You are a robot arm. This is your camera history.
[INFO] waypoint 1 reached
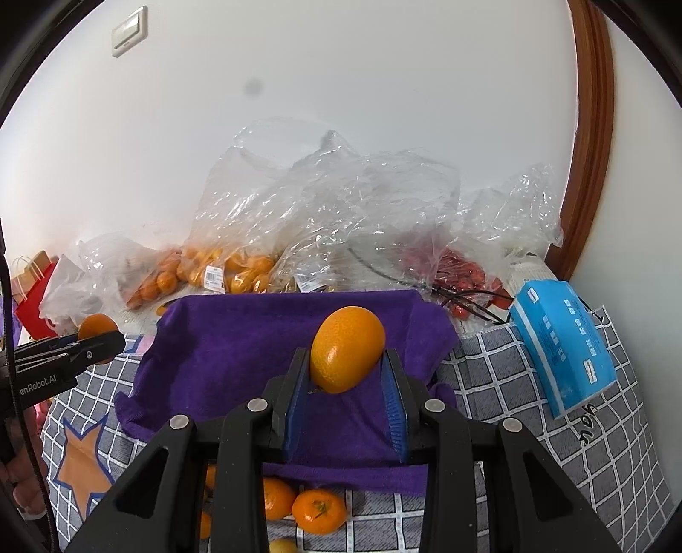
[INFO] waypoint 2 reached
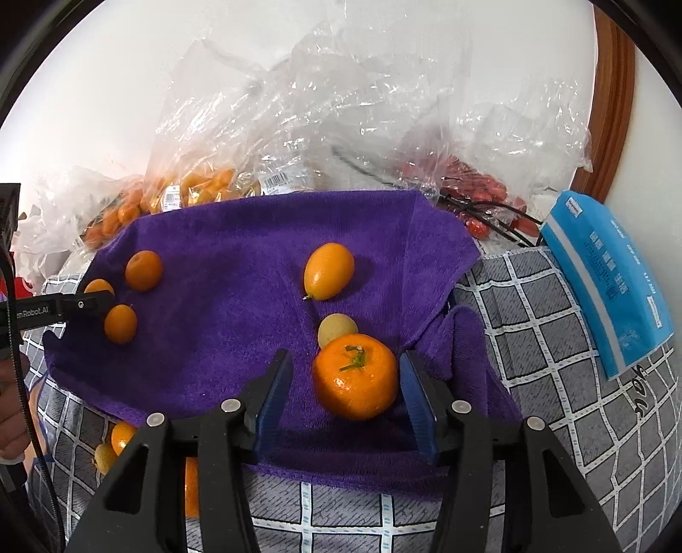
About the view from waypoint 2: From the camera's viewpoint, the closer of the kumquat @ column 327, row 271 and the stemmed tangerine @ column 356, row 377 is the stemmed tangerine.
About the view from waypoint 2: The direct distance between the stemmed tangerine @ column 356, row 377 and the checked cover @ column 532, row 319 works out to 0.15 m.
